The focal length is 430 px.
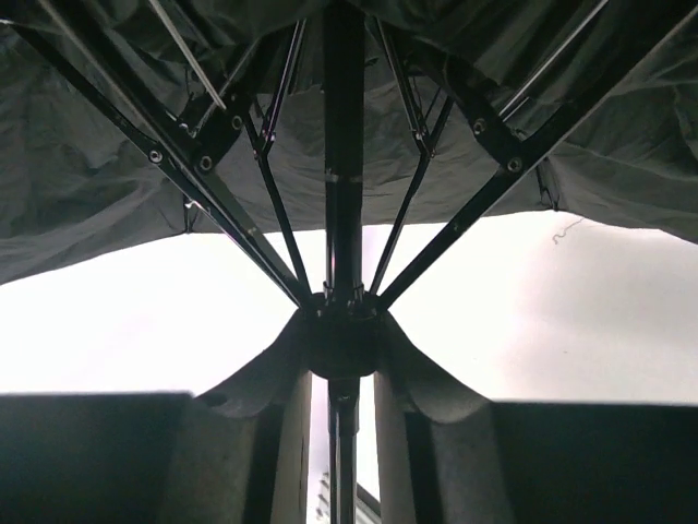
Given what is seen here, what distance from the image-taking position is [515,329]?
0.531m

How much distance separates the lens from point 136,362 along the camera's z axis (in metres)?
0.698

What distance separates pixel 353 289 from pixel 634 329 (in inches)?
15.59

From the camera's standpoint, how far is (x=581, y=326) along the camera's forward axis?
1.503 feet

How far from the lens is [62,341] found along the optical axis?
0.647 meters

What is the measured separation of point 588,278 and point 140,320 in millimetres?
656

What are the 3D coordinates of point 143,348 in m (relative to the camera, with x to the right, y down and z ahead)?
(-0.344, 0.134, 0.703)

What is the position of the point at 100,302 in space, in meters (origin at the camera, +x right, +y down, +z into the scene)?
(-0.396, 0.056, 0.670)

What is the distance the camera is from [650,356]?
0.396 metres

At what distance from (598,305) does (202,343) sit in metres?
0.612

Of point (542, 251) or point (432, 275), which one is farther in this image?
point (432, 275)

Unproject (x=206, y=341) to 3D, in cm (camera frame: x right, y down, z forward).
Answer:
(-25.5, 13.0, 75.3)

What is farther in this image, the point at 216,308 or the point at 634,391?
the point at 216,308

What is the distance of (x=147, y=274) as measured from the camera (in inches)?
27.69

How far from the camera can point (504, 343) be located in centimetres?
54.3

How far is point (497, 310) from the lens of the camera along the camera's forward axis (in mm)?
559

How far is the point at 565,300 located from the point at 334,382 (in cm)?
43.0

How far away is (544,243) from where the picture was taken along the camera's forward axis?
51.4 cm

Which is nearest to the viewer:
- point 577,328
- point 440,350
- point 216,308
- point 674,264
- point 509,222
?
point 674,264

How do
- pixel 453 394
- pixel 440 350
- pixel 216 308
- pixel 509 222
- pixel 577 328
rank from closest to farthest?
pixel 453 394 < pixel 577 328 < pixel 509 222 < pixel 440 350 < pixel 216 308

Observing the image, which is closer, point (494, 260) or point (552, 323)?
point (552, 323)

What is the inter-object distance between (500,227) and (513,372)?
0.631 ft

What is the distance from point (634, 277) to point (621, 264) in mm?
19
